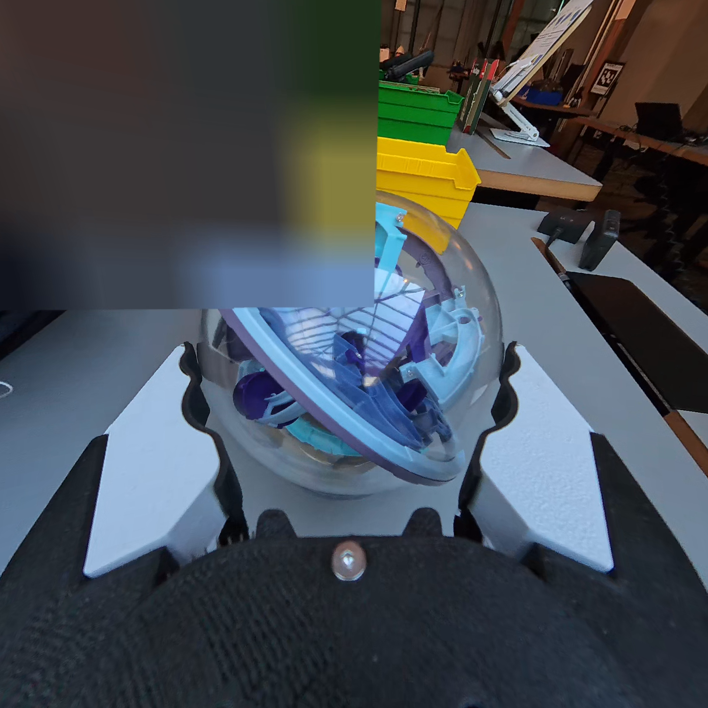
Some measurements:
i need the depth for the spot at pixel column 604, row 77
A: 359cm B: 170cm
A
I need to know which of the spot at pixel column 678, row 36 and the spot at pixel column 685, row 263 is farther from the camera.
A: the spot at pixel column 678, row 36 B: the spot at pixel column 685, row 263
A
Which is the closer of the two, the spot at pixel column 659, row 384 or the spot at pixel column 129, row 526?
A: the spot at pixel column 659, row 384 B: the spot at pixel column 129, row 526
B
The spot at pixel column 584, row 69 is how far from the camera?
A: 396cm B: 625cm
A
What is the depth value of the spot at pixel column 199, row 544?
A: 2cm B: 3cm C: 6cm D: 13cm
C
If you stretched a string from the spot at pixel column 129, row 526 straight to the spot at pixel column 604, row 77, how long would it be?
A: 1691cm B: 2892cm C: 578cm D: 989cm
C
